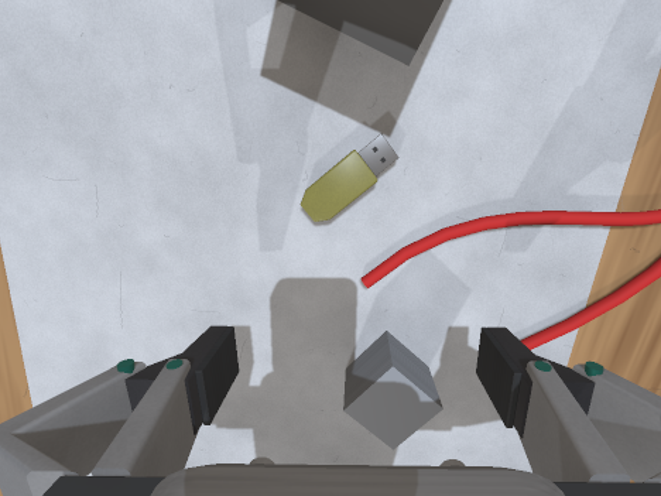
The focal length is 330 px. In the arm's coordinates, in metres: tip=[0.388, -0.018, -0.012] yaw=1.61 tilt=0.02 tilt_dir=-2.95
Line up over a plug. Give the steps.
Plug: pixel (348, 180)
Spot straight below the gripper: (356, 315)
Gap right in the image ~ -0.003 m
Gap up in the image ~ 0.064 m
Image right, in the arm's axes = (cos(yaw), sin(yaw)) = (cos(1.61), sin(1.61)) = (-0.039, 0.999)
Image up, in the arm's axes = (-sin(yaw), cos(yaw)) = (-0.999, -0.039)
Move = gap right * image right + gap up * image up = -0.003 * (-0.039, 0.999) + 0.064 * (-0.999, -0.039) = (-0.064, -0.005) m
Target = tip + move = (0.388, -0.018) + (-0.064, -0.005) = (0.324, -0.023) m
Length of the move = sqrt((-0.064)**2 + (-0.005)**2) = 0.064 m
Lined up already (within 0.02 m)? 0.064 >= 0.02, so no
